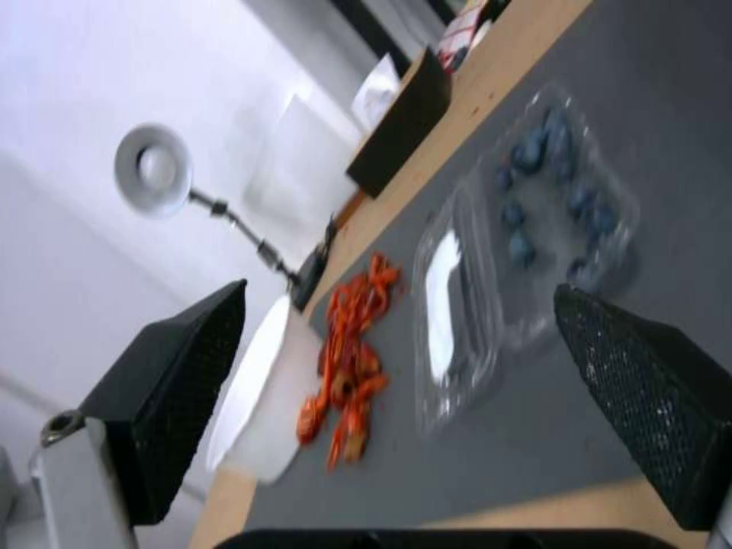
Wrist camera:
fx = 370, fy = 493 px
Prompt: Guess how far the point at [463, 248] is from the lens.
Response: 39.5 cm

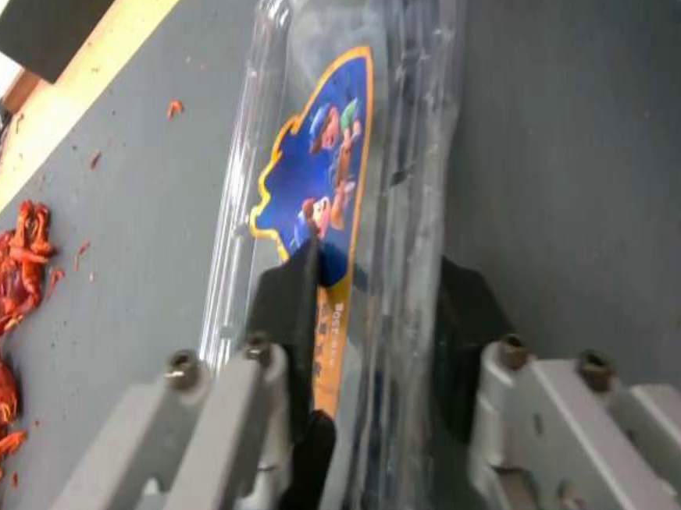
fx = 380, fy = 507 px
Prompt: Guess how far the point at [168, 39] is from the lens.
Response: 34.0 cm

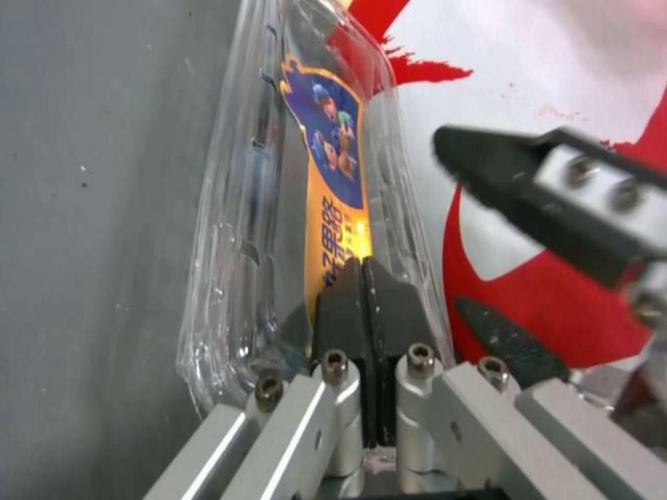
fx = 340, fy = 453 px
Prompt: Guess how far the point at [51, 236] is from the lens.
Response: 8.7 cm

